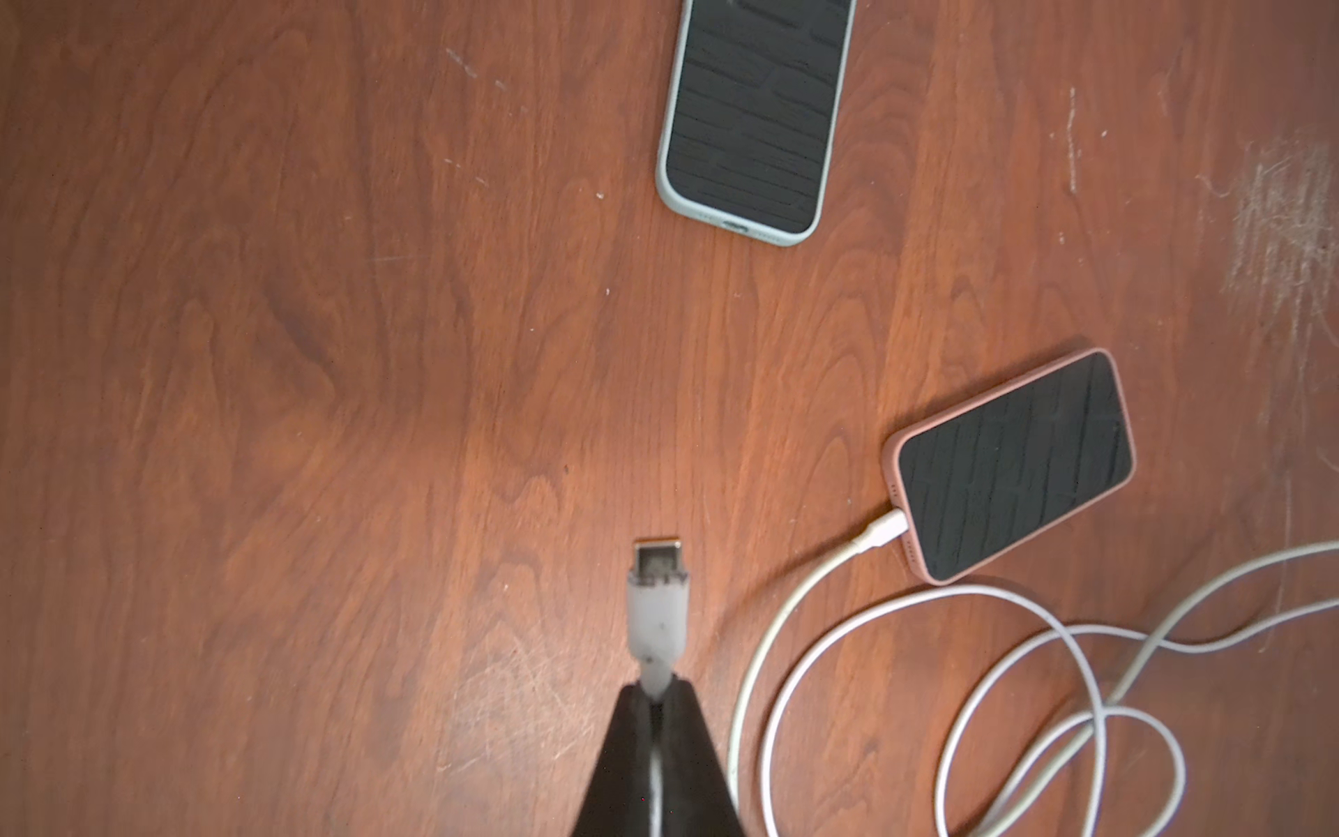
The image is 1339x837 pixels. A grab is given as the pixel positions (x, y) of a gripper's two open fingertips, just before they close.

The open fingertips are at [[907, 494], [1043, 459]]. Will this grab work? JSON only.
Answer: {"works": false, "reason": "too_narrow"}

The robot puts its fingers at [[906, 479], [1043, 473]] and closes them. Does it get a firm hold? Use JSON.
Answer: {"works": false, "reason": "too_narrow"}

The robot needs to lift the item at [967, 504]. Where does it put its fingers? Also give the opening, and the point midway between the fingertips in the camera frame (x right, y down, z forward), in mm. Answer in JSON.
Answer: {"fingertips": [[952, 391], [1012, 552]], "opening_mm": 90, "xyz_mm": [166, 23, 242]}

